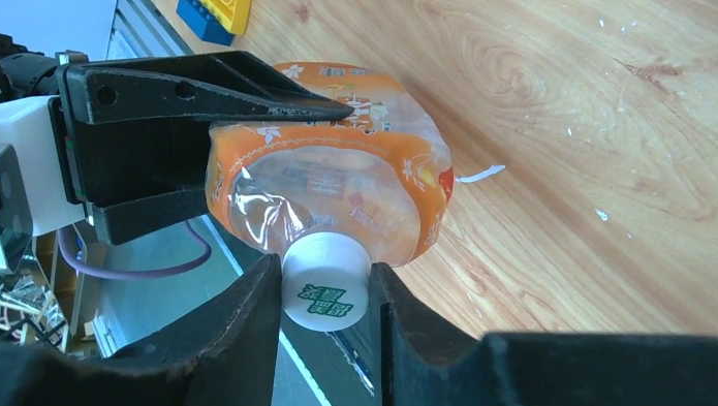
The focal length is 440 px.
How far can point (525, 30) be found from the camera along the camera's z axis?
25.0 cm

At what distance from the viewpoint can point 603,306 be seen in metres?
0.231

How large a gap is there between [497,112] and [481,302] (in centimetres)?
11.6

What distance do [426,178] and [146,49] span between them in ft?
1.743

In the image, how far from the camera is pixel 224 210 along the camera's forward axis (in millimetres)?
180

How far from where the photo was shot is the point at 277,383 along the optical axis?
0.424m

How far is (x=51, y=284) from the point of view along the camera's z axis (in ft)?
2.608

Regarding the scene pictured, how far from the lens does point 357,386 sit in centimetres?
35.0

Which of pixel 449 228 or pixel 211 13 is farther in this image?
pixel 211 13

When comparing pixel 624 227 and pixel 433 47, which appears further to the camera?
pixel 433 47

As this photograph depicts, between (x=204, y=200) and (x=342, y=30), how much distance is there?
190 mm

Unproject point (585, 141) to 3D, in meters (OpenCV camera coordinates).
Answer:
(0.117, -0.032, 0.233)

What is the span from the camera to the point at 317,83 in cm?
25.2

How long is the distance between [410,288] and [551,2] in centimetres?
19.4

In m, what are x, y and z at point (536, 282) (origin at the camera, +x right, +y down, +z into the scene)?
(0.101, 0.045, 0.254)

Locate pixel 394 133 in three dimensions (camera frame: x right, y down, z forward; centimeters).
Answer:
(1.5, -2.9, 18.7)

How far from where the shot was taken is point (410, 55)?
301mm

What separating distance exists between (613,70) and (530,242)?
0.097 meters

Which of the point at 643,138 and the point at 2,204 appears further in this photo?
the point at 643,138

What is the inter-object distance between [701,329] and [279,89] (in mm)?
234

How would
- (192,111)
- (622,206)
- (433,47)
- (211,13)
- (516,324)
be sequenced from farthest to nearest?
(211,13) → (433,47) → (516,324) → (622,206) → (192,111)

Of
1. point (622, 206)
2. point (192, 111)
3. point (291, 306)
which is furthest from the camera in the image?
point (622, 206)

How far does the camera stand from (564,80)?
23.8 centimetres
